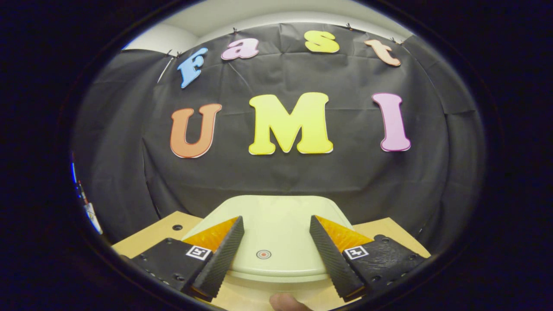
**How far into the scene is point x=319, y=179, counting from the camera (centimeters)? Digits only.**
52.4

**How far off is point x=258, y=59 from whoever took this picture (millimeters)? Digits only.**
529

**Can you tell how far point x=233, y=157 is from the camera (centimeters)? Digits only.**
56.7

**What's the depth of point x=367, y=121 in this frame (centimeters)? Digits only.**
45.7

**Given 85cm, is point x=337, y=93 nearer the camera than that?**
Yes.

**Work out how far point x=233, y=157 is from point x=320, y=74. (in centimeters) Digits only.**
58.4

